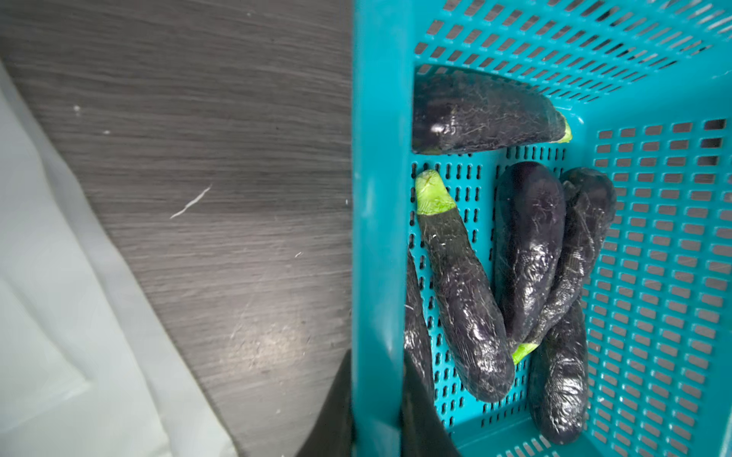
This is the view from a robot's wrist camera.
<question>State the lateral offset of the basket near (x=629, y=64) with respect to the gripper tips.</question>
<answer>5.6 in to the right</answer>
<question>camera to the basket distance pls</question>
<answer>~5.6 in</answer>
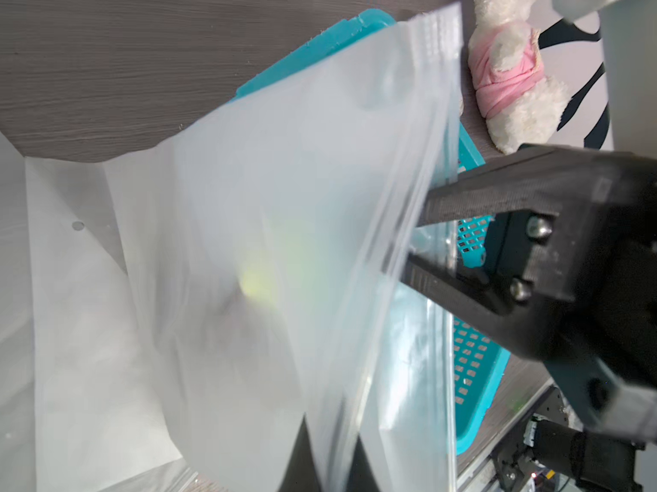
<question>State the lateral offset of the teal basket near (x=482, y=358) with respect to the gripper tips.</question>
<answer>6.8 in to the right</answer>
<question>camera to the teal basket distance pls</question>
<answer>~12.2 in</answer>
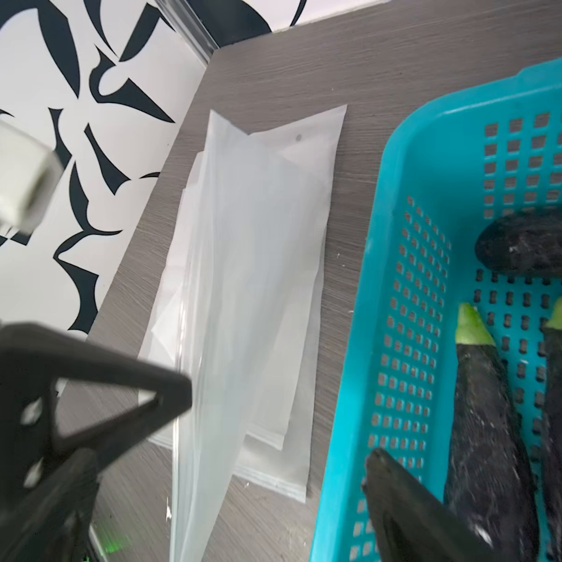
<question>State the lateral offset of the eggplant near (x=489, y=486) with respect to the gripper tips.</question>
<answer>5.4 in to the right</answer>
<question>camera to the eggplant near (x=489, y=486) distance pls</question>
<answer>~6.7 in</answer>
